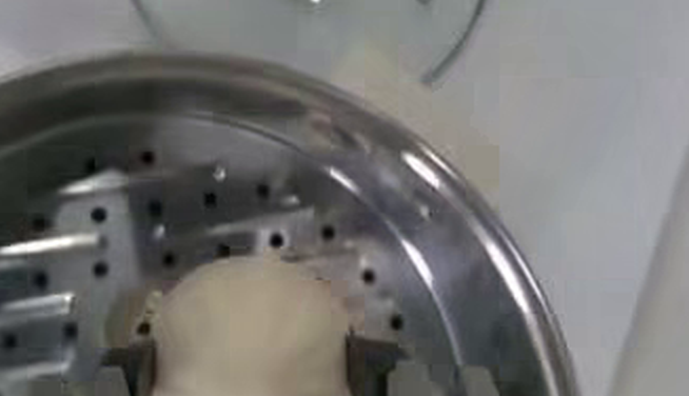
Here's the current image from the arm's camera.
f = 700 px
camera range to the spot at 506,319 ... 27.5 centimetres
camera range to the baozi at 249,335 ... 21.7 centimetres
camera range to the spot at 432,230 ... 28.7 centimetres
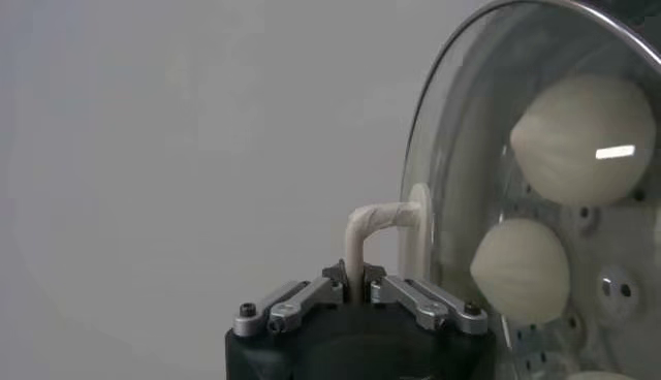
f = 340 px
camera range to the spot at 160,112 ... 47.1 centimetres
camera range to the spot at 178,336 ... 45.6 centimetres
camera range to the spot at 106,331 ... 45.3 centimetres
